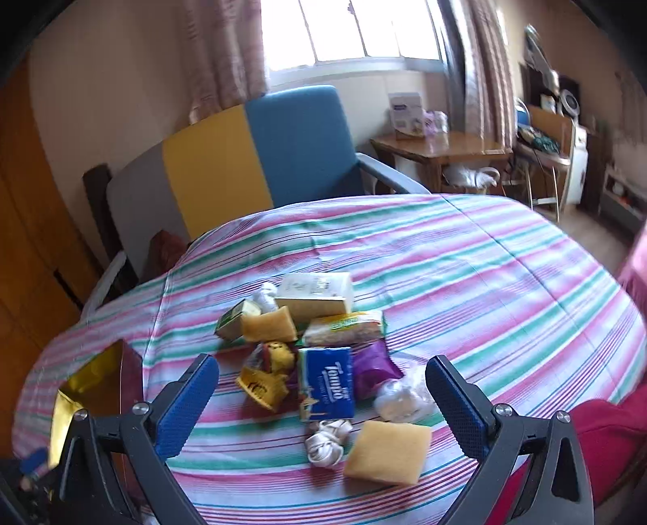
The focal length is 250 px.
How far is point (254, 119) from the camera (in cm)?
78.2
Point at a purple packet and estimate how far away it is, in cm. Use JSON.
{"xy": [372, 365], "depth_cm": 24.1}
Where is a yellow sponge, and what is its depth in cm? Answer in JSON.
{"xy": [387, 452], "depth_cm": 16.9}
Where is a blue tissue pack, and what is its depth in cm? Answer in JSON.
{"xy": [325, 382], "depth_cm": 22.9}
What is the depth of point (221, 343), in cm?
35.0
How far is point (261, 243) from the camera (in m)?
0.475
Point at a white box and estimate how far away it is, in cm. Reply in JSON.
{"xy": [319, 297], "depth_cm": 31.6}
